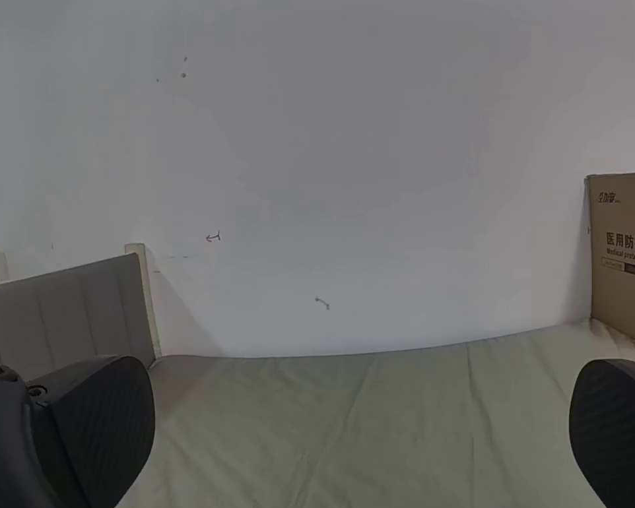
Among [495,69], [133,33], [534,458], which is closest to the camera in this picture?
[534,458]

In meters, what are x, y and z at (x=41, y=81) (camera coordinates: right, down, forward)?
(-1.187, -0.640, 1.196)

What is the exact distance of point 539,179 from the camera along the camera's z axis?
105.0 cm

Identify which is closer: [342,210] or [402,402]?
[402,402]

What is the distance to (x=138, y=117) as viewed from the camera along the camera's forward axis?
3.832ft

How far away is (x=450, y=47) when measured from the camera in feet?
3.335

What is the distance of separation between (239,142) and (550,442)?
1137mm

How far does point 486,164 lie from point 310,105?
58.8cm

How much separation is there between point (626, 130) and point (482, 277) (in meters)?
0.767

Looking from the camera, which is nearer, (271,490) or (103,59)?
(271,490)

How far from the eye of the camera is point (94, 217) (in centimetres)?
123.8

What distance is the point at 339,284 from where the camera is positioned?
1.170m

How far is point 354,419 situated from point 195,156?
909 mm

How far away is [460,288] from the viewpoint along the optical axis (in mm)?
1130

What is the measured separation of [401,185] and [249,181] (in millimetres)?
473

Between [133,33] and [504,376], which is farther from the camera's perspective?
[133,33]

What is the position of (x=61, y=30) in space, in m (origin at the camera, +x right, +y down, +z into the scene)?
(-1.122, -0.856, 1.158)

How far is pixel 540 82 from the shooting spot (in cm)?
99.3

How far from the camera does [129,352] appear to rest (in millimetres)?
1051

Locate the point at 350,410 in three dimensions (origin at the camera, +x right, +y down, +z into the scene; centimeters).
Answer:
(6.8, 36.5, 83.3)

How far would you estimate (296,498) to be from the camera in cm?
55.6

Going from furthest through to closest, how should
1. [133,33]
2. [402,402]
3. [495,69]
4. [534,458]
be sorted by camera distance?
1. [133,33]
2. [495,69]
3. [402,402]
4. [534,458]

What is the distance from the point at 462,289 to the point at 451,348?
18.9cm
